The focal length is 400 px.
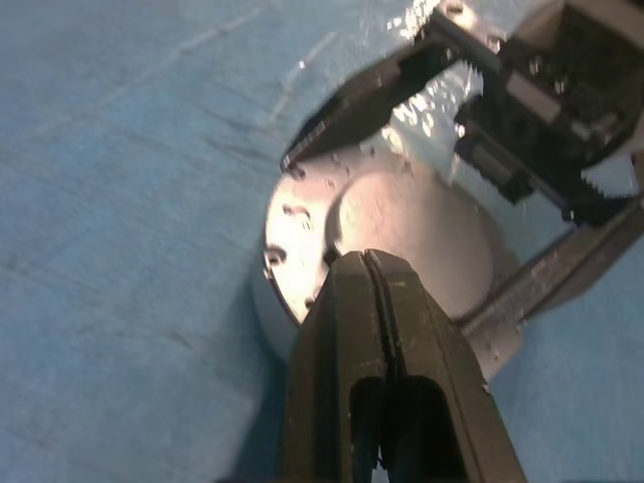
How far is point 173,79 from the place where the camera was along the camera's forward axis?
21.5 centimetres

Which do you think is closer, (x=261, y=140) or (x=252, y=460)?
(x=252, y=460)

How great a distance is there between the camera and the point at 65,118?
0.594 ft

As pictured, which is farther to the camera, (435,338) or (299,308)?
(299,308)

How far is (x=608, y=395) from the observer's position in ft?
0.52

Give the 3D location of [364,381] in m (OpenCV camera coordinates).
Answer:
(0.007, 0.021, 0.058)

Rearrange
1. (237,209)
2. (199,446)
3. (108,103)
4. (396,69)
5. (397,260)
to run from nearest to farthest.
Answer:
(397,260), (199,446), (396,69), (237,209), (108,103)

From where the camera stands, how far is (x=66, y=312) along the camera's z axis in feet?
0.42

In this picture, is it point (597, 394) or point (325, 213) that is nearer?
point (325, 213)

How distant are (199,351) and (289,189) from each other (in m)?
0.06

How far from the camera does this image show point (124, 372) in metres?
0.12

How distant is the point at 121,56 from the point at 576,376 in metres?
0.28

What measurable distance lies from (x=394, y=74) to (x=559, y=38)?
51 millimetres

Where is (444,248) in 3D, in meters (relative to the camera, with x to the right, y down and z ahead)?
(0.038, 0.001, 0.121)

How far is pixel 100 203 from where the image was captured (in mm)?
157

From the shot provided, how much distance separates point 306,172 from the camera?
0.13 meters

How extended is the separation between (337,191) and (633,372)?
6.03 inches

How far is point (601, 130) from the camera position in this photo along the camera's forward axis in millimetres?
107

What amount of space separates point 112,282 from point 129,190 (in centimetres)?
4.5

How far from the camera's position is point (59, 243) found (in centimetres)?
14.3

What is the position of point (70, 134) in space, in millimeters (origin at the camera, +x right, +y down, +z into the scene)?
(-112, -50, 176)

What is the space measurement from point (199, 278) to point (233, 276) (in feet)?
0.04

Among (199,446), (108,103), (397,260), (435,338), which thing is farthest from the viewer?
(108,103)
